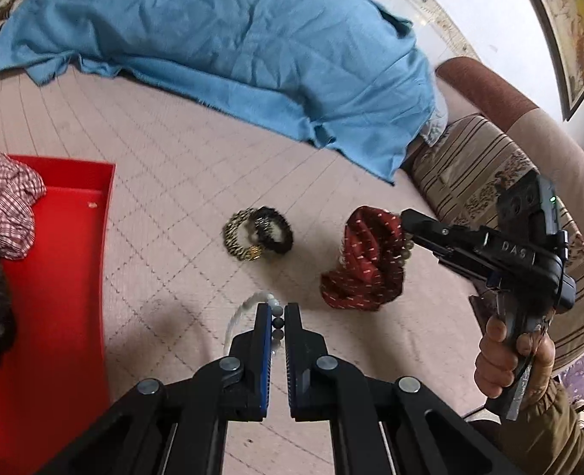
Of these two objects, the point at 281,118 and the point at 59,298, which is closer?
the point at 59,298

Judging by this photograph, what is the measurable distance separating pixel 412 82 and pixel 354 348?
602 millimetres

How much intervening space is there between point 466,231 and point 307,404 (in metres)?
0.18

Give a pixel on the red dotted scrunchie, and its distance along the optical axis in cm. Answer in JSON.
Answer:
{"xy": [366, 259], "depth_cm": 21.7}

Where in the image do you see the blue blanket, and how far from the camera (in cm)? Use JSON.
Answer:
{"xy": [237, 41], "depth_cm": 34.7}

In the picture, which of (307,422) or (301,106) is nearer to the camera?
(307,422)

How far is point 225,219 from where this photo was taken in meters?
0.26

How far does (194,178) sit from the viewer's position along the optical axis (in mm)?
266

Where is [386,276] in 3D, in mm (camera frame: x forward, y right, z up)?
(213, 80, -32)

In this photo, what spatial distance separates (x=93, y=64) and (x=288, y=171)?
394 mm

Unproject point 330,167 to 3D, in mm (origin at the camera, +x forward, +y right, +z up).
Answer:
(466, 70, 128)

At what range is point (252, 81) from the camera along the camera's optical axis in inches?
16.32

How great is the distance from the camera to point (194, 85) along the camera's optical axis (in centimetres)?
37.0

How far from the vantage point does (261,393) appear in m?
0.07

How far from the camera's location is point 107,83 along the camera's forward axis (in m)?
0.28

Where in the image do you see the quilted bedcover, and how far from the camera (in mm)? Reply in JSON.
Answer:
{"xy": [177, 195], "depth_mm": 240}

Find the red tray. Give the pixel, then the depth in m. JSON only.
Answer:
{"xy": [66, 298], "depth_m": 0.125}

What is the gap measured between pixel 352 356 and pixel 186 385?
0.20 metres

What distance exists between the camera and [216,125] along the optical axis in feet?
1.16

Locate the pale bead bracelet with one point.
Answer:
(277, 321)

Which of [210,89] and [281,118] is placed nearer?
[210,89]

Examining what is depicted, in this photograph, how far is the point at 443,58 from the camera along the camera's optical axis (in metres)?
0.73
